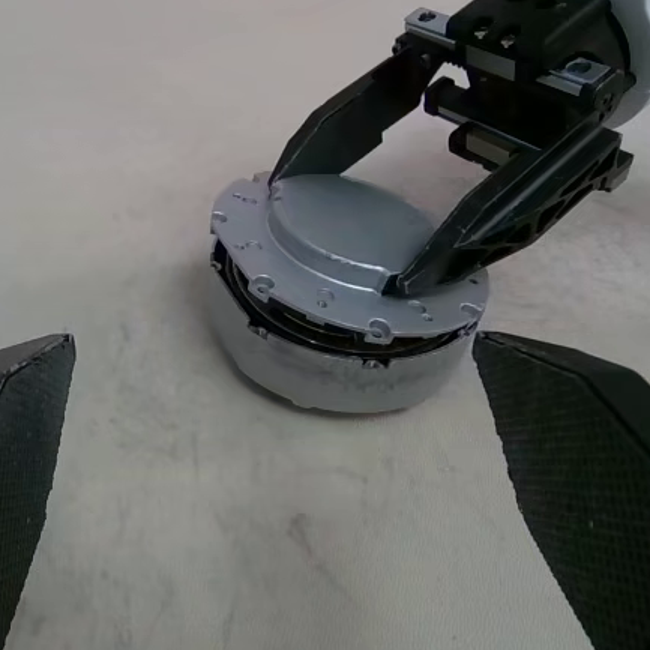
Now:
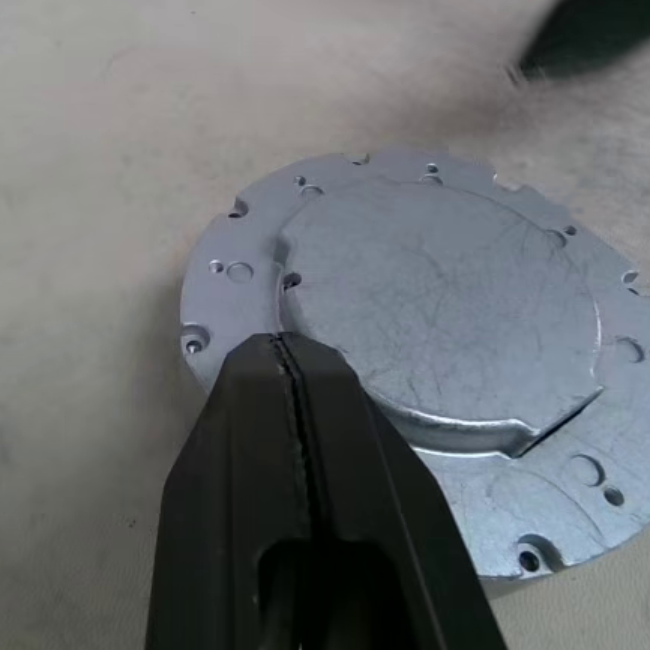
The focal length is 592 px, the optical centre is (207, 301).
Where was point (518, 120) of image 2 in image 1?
[469, 181]
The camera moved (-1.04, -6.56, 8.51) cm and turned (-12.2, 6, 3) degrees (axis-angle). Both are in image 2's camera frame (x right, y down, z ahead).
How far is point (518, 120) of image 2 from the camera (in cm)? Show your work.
Match in image 1: (469, 181)
Lens distortion: small
With the camera's turn undone = (469, 181) rotated by (12.2, -6, -3) degrees = (403, 37)
Parallax in x = 403 − 518 = -115 px
Pixels from centre = 403 − 207 = 196 px
Depth = (focal length × move right − pixels from centre × move ahead) ÷ parallax = (592 × (-1.04) − 196 × 8.51) ÷ (-115) = (-615.68 − 1667.96) ÷ (-115) = -2283.64 ÷ (-115) = 19.9 cm
